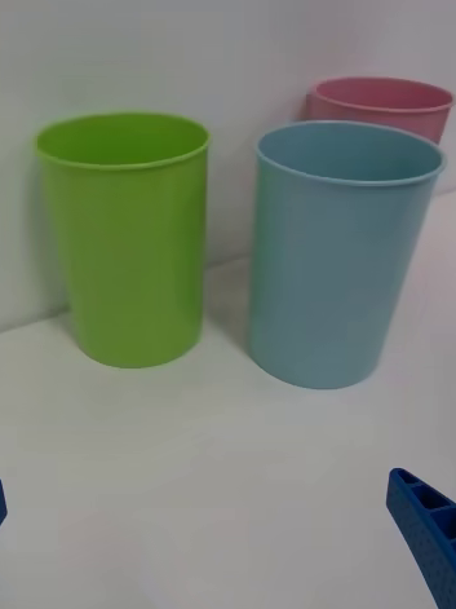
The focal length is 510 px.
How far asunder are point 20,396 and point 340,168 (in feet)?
1.34

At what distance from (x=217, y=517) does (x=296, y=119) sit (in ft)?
1.67

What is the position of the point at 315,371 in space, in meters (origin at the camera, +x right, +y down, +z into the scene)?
(0.089, 0.069, 0.517)

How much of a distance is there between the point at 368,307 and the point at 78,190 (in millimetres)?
279

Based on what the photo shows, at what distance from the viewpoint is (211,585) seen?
0.35 m

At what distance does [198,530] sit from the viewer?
0.39m

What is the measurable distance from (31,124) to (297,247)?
291 mm

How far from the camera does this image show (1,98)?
1.578 feet

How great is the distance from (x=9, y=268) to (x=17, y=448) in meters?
0.21

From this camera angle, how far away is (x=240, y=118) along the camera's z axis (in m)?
0.64

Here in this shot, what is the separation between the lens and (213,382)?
0.53 m

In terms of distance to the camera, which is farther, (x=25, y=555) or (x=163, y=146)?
(x=163, y=146)

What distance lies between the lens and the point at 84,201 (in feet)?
1.44

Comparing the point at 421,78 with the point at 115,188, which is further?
the point at 421,78

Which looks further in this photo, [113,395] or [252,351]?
[252,351]

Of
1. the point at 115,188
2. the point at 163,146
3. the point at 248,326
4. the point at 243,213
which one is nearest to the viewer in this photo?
the point at 115,188

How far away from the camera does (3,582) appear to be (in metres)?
0.34

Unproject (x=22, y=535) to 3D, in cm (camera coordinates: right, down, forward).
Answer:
(-16.1, 18.1, 37.5)

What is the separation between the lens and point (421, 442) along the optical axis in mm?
473

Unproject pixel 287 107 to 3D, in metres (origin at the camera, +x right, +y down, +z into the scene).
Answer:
(0.074, -0.248, 0.668)

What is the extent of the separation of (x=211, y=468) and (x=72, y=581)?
0.473 ft

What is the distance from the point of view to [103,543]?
0.37 metres

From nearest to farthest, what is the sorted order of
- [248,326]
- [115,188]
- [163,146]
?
[115,188] → [163,146] → [248,326]
